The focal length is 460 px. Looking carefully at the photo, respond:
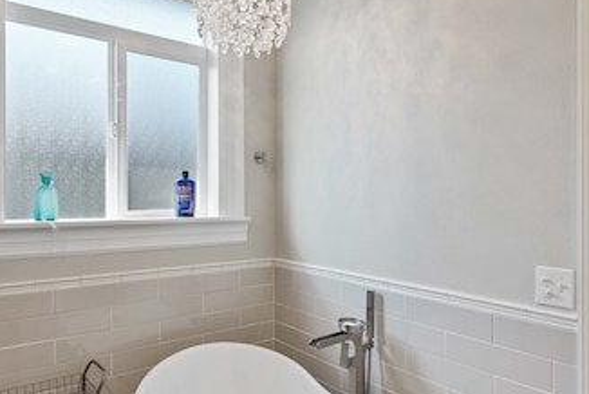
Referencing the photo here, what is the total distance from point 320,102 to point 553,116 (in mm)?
1169

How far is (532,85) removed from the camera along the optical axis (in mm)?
1282

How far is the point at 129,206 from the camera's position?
2.29 m

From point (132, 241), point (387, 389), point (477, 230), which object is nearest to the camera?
point (477, 230)

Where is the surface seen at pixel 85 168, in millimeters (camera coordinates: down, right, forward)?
(-114, -874, 2212)

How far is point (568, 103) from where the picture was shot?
1184mm

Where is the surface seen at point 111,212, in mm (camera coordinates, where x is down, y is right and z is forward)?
(77, -790, 2252)

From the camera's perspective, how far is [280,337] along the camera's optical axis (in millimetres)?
2461

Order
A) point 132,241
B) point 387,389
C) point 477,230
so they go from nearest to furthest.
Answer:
1. point 477,230
2. point 387,389
3. point 132,241

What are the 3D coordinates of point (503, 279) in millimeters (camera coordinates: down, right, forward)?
(262, 668, 1362)

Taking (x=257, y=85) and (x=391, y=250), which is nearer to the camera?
(x=391, y=250)

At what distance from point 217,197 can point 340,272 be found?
750 mm

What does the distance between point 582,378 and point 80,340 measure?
1.86 metres

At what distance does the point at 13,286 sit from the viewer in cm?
192

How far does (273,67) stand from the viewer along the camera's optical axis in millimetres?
2538

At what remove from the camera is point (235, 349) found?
2.15 m

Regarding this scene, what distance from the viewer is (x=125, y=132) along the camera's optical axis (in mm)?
2295

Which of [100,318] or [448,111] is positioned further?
[100,318]

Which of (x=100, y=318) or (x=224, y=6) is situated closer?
(x=224, y=6)

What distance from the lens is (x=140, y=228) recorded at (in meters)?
2.16

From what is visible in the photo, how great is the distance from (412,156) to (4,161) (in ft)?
5.05

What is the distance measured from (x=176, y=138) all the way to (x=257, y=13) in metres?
1.10

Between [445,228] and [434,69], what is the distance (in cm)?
57
